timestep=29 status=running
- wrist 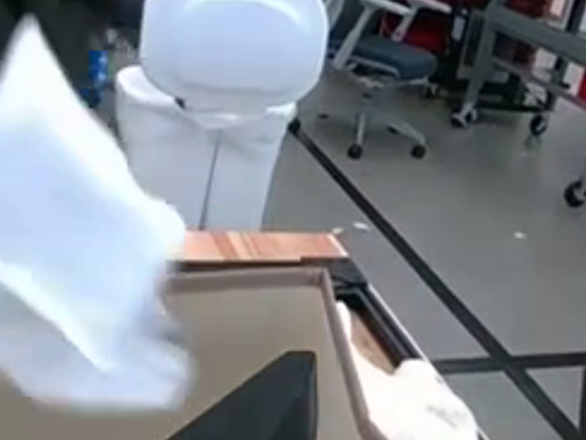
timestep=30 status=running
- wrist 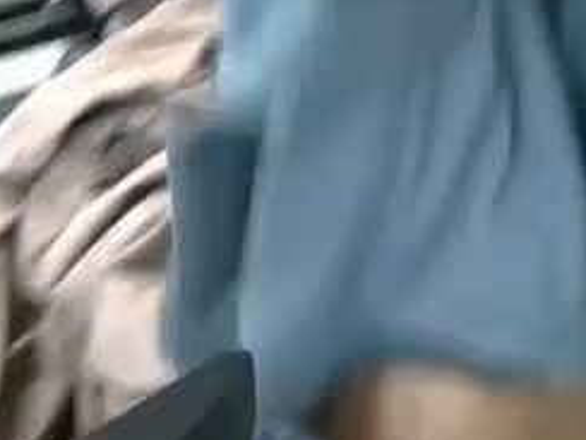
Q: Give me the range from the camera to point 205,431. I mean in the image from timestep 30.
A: 0.3ft
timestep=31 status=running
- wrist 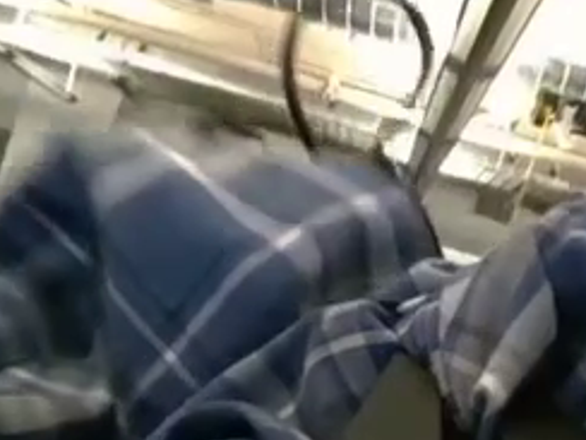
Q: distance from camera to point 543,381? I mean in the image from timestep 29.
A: 7.0ft
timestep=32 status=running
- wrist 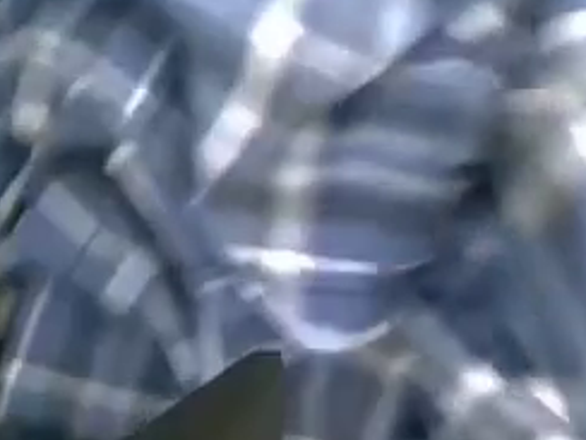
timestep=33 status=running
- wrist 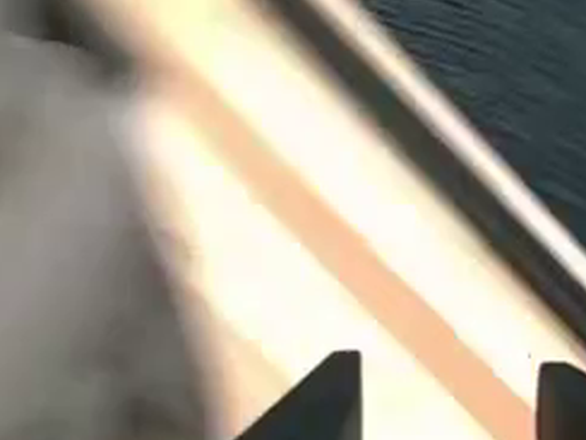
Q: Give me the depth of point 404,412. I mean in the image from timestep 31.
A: 0.3ft
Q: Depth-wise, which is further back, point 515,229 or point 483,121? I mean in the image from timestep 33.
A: point 483,121
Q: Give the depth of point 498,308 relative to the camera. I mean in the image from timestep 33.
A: 1.5ft
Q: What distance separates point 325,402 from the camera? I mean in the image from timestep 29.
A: 1.2ft
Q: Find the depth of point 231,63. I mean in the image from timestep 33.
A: 1.5ft
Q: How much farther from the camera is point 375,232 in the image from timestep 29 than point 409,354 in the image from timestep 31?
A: 9.2ft
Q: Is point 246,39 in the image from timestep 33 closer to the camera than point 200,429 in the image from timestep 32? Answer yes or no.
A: no
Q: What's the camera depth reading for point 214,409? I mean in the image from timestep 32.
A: 0.3ft
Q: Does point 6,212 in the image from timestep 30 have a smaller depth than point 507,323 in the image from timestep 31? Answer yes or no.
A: no
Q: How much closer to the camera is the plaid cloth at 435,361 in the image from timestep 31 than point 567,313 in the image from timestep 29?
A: 8.1ft
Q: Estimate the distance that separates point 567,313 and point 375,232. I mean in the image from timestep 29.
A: 2.5ft
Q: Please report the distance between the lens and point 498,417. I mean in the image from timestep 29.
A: 6.4ft
